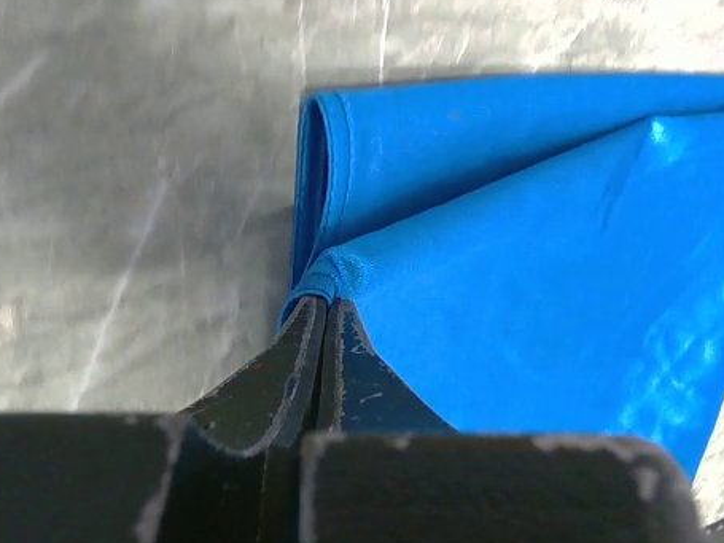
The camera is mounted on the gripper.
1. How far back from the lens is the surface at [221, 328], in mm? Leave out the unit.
189
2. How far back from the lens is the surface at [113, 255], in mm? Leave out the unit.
162
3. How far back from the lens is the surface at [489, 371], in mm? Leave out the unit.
251
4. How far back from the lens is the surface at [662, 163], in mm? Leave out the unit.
229
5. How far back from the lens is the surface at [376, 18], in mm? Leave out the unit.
158
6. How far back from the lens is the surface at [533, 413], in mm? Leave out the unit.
279
